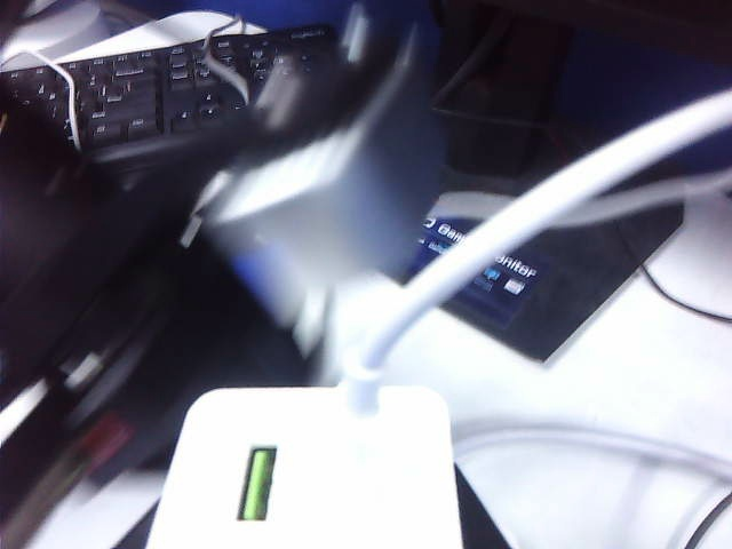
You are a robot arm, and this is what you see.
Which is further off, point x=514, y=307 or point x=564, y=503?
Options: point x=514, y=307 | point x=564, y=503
point x=514, y=307
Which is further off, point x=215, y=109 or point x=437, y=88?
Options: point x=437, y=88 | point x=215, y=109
point x=215, y=109
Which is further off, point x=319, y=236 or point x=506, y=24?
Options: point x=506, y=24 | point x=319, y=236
point x=506, y=24
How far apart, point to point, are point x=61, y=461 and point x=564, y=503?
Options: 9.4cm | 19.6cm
19.6cm
